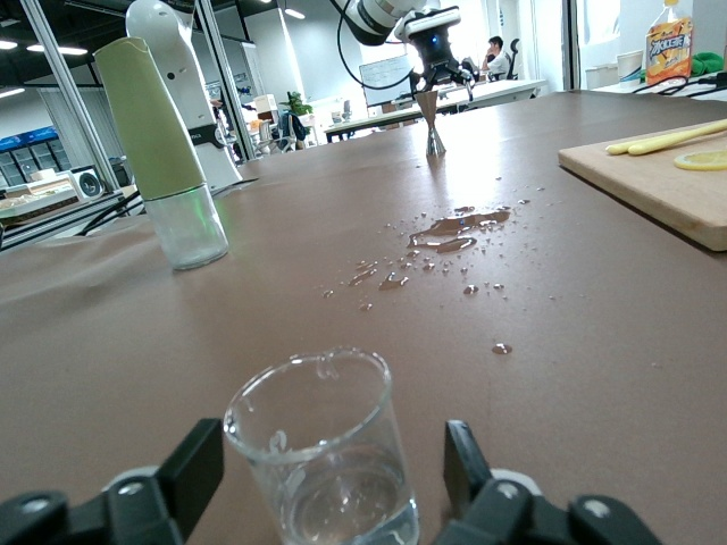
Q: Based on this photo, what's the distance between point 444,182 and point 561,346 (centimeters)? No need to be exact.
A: roughly 43 cm
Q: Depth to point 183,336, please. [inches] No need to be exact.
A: Point 183,336 sits about 13 in away.
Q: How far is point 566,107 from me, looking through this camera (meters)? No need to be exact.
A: It's roughly 1.08 m from the lens.
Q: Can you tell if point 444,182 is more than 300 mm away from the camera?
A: Yep
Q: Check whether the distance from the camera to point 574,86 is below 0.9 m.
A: Nope
